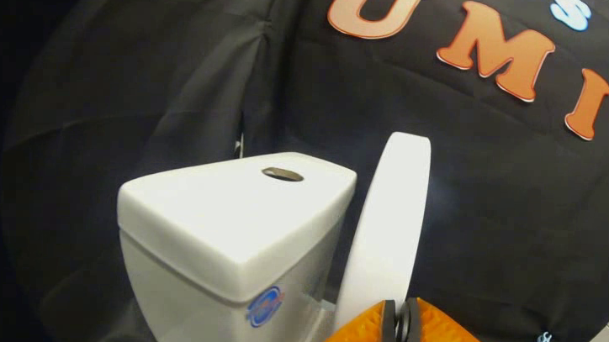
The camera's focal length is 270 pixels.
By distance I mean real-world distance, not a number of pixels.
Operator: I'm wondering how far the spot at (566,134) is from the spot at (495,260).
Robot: 740 mm.
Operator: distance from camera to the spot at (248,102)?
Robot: 1236 mm.
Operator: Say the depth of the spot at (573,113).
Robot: 680 mm.
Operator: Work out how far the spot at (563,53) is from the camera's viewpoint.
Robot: 645 mm.
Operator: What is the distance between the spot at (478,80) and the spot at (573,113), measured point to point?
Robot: 471 mm.
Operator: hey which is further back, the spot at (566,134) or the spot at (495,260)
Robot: The spot at (495,260).
